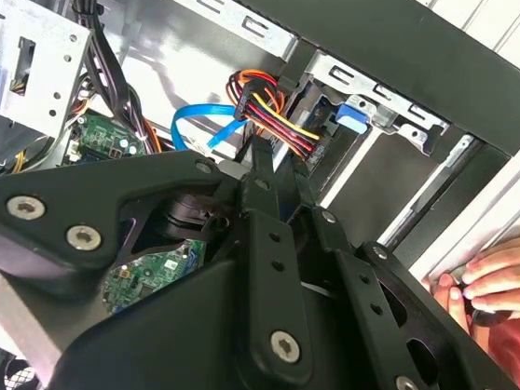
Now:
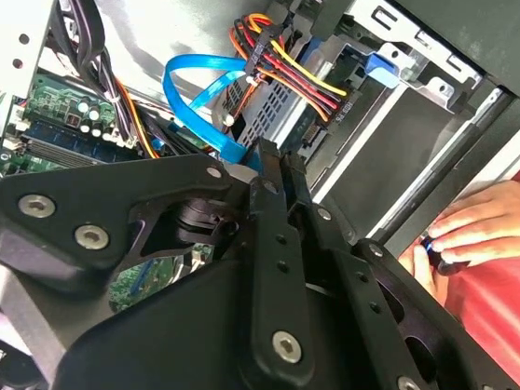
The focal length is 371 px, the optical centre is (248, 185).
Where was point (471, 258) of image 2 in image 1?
[504, 307]
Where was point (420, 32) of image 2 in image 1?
[378, 86]
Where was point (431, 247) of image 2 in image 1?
[464, 293]
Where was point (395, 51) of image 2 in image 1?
[362, 102]
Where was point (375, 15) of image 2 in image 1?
[332, 73]
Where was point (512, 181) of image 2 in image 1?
out of view
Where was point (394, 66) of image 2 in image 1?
[365, 114]
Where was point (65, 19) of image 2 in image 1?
[100, 74]
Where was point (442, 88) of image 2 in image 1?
[414, 134]
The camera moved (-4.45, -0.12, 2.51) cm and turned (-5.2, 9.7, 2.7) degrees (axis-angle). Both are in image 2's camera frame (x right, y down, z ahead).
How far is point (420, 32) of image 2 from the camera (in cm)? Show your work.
Same point in image 1: (378, 86)
Lens distortion: small
With the camera's turn undone = (378, 86) rotated by (5.2, -9.7, -2.7) degrees = (308, 49)
Parallax in x = 308 - 420 = -112 px
Pixels from centre = 308 - 248 = 60 px
Depth = (focal length × move right - pixels from centre × move ahead) / parallax = (371 × (-4.45) - 60 × 2.51) / (-112) = (-1650.95 - 150.6) / (-112) = -1801.55 / (-112) = 16.1 cm
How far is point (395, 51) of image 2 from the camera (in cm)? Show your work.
Same point in image 1: (362, 102)
Lens distortion: small
With the camera's turn undone = (362, 102) rotated by (5.2, -9.7, -2.7) degrees = (293, 66)
Parallax in x = 293 - 395 = -102 px
Pixels from centre = 293 - 248 = 45 px
Depth = (focal length × move right - pixels from centre × move ahead) / parallax = (371 × (-4.45) - 45 × 2.51) / (-102) = (-1650.95 - 112.95) / (-102) = -1763.9 / (-102) = 17.3 cm
